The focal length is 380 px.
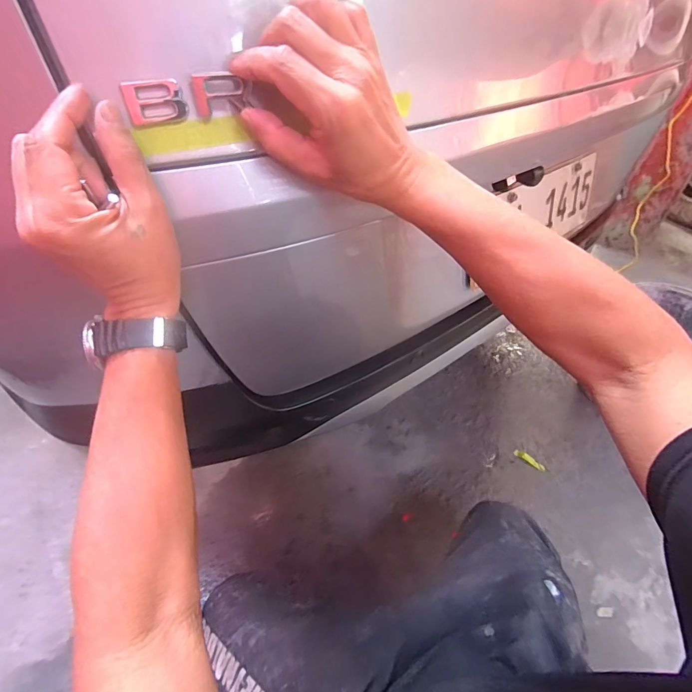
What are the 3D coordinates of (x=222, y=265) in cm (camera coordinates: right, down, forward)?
(-17.4, -11.3, 53.3)

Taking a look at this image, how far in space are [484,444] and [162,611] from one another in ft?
3.337

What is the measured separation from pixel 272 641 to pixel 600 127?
142.1 centimetres

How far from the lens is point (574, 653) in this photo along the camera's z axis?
474 mm

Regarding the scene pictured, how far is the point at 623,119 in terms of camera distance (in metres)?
1.013

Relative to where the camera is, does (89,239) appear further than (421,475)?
No

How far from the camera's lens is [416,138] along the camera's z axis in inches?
55.63

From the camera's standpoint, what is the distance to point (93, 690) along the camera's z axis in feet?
0.684

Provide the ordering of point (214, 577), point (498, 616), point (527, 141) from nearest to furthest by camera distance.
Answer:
point (498, 616), point (214, 577), point (527, 141)

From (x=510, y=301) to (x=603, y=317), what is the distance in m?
0.063

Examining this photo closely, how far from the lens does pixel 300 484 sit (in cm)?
102.0

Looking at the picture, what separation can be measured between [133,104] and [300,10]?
0.404 ft

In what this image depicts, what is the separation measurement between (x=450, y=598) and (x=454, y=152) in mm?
1405

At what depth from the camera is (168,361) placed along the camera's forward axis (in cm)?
28.2

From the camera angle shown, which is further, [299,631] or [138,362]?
[299,631]

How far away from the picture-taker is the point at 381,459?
1.067 meters

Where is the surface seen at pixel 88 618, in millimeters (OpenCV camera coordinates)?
(-154, 163, 225)

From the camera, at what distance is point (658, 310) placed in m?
0.265

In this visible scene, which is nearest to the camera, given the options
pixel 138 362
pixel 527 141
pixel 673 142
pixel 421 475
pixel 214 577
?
pixel 138 362

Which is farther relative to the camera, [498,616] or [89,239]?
[498,616]

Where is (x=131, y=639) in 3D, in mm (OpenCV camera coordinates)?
(-128, 176, 225)

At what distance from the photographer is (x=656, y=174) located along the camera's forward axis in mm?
1603

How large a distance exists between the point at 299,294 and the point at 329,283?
0.053 metres
